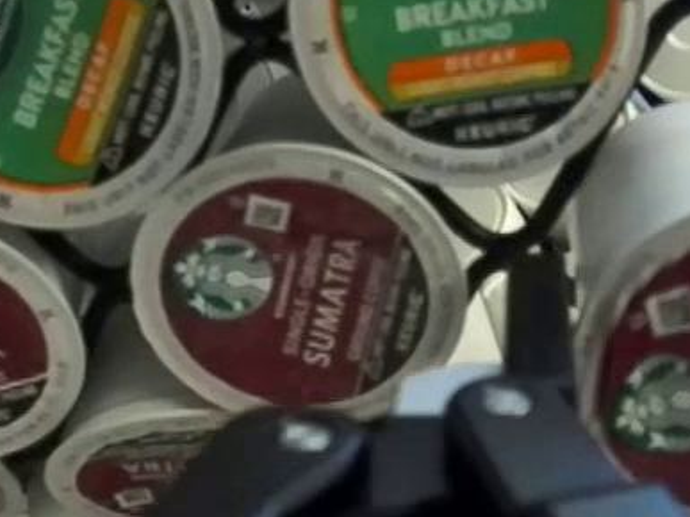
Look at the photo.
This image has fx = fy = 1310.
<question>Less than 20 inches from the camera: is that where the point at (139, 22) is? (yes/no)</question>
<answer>Yes.</answer>
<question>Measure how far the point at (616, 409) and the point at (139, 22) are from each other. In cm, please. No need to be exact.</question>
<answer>I get 9 centimeters.</answer>
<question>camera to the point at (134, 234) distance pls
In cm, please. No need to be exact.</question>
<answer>Around 21 centimeters.</answer>
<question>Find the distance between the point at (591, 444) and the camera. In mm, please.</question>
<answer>That's 116 millimeters.</answer>
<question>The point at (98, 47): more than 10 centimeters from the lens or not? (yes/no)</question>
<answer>Yes.</answer>
